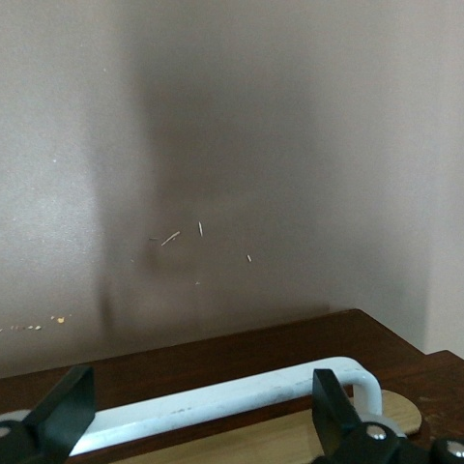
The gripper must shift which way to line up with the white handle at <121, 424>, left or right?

left

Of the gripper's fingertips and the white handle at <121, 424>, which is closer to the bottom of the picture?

the white handle at <121, 424>

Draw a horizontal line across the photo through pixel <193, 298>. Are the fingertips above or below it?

below

